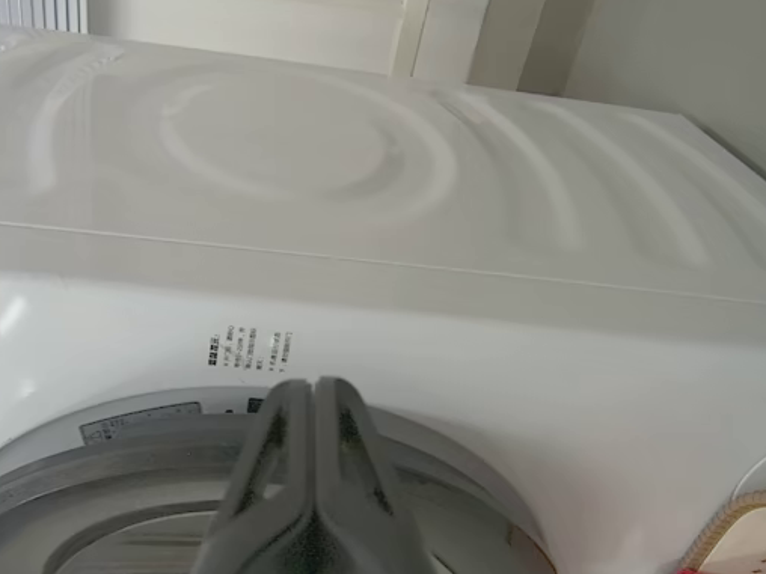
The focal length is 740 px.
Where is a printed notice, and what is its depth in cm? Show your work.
Pixel: (254, 351)
Edges: (209, 346), (291, 350)
Size in pixels = √((291 - 209)² + (350 - 346)²) = 82 px
Real size ≈ 4.9 cm
Distance = focal length · real size / size in pixels = 740 · 4.9 / 82 = 44.2 cm
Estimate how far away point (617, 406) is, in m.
0.460
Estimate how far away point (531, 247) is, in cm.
49.8
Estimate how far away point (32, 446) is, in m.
0.438
